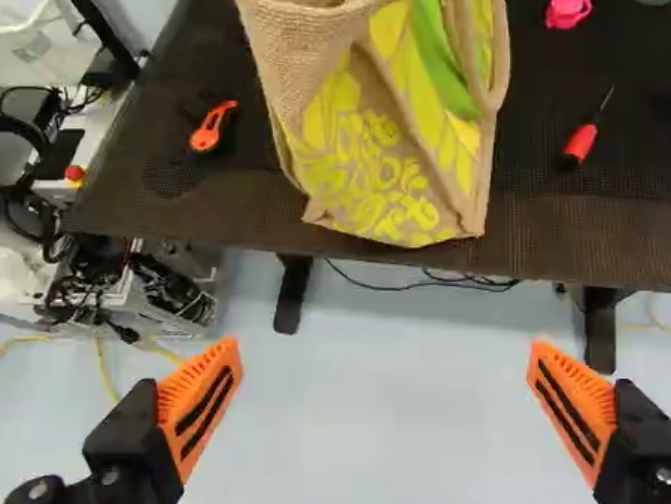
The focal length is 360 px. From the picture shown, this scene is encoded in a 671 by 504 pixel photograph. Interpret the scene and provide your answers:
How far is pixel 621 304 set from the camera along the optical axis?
90.3 centimetres

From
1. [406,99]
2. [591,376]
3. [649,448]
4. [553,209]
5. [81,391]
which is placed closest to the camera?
[649,448]

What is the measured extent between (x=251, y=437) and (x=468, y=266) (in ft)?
2.725

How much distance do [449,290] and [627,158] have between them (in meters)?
0.657

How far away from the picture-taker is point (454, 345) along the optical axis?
0.956m

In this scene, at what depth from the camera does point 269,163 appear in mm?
509

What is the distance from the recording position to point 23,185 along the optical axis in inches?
29.03

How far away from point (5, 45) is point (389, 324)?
0.987 meters

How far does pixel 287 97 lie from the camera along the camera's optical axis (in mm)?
194

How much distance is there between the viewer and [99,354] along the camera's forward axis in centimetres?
115.2

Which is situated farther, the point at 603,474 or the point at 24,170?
the point at 24,170

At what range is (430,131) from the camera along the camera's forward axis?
1.157 ft

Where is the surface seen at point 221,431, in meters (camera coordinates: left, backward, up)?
(0.304, -0.985, -0.487)

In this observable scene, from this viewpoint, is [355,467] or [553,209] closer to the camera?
[553,209]

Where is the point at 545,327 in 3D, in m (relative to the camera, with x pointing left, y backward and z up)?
(-0.590, -0.926, -0.212)

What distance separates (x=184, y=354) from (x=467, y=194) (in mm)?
990

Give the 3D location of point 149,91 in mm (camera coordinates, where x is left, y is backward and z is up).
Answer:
(283, -609, 247)

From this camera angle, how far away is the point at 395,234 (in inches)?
14.40

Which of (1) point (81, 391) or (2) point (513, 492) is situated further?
(1) point (81, 391)

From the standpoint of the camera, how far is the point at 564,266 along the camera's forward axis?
37.6 centimetres

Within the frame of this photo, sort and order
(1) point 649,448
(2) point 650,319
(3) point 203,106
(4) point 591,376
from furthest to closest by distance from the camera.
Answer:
(2) point 650,319 > (3) point 203,106 > (4) point 591,376 > (1) point 649,448

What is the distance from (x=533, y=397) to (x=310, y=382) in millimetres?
602

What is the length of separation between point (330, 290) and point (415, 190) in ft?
2.547
